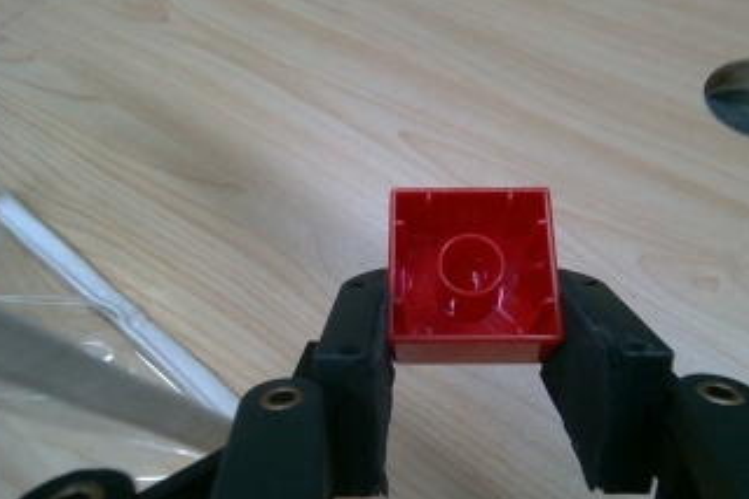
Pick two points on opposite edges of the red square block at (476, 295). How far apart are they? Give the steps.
True size ~ 3.3 cm
Edge pixels: (476, 188), (476, 361)
Size in the image = 361 - 188 = 173 px
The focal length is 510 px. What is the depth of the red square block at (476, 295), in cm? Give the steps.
Distance from the camera = focal length * true size / size in the image = 510 * 3.3 / 173 = 9.7 cm
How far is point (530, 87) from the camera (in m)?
0.233
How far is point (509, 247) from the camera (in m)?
0.106
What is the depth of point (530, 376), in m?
0.168
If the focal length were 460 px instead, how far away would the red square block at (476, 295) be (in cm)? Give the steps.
Distance from the camera = focal length * true size / size in the image = 460 * 3.3 / 173 = 8.8 cm
